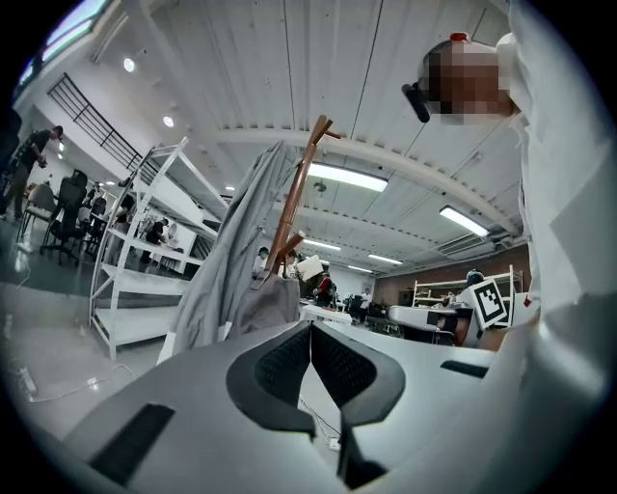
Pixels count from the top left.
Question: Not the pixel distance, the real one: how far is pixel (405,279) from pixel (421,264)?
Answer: 0.99 m.

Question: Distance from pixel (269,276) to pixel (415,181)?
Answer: 2.57 m.

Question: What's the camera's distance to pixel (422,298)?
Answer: 3.53 m.

